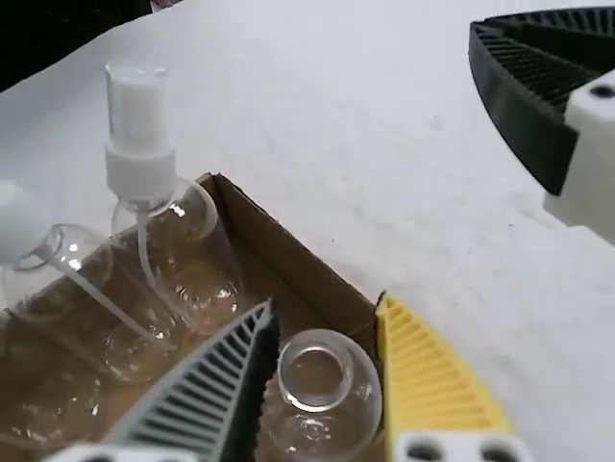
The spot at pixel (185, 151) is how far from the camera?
~31.9 cm.
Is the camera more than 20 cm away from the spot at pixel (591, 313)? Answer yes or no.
Yes.
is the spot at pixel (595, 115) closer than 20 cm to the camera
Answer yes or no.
Yes.
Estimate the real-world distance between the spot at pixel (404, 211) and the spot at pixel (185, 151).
~16.3 cm.
